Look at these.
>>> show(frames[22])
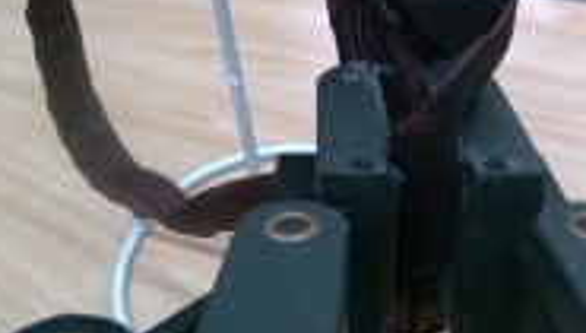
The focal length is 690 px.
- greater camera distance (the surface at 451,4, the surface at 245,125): the surface at 245,125
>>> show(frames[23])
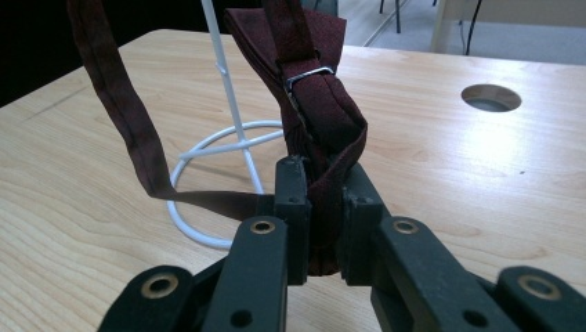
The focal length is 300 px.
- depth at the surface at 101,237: 21 cm
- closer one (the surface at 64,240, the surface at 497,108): the surface at 64,240
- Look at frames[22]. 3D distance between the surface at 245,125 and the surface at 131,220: 9 cm
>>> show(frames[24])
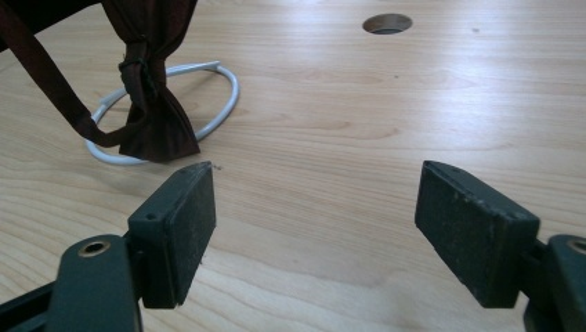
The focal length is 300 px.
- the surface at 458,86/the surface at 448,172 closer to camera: the surface at 448,172
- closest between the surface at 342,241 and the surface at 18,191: the surface at 342,241
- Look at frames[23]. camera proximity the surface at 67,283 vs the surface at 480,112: the surface at 67,283
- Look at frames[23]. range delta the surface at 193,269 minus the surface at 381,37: -189 cm
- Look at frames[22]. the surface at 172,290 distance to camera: 30 cm
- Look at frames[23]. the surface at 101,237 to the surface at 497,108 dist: 34 cm
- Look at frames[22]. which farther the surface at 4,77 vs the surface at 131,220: the surface at 4,77
